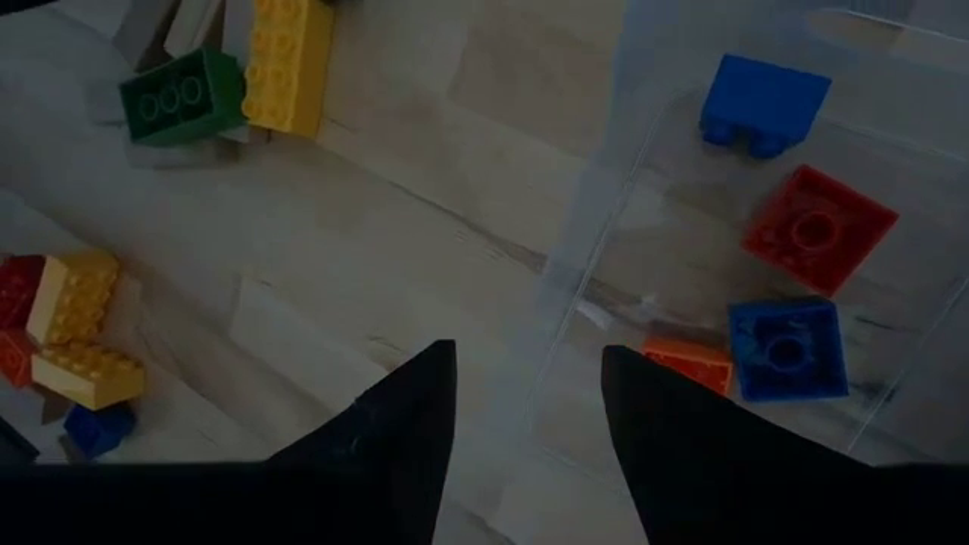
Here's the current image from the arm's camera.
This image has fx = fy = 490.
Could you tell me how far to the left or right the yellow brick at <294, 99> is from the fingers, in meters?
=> 0.10 meters to the left or so.
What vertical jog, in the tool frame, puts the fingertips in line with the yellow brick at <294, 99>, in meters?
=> The gripper's vertical error to the yellow brick at <294, 99>, expressed in its own frame, is 0.05 meters up.
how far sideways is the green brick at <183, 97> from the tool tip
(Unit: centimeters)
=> Around 16 centimeters to the left.
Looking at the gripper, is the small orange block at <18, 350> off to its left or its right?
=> My answer: left.
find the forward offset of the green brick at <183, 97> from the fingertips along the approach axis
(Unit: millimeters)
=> Something like 156 millimeters.
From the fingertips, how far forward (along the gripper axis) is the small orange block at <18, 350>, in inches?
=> The small orange block at <18, 350> is 8 inches ahead.
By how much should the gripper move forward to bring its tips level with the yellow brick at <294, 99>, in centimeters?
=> Approx. 15 centimeters.
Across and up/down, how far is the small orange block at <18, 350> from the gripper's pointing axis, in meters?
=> The in-plane displacement from the gripper axis to the small orange block at <18, 350> amounts to 0.34 meters to the left and 0.12 meters down.
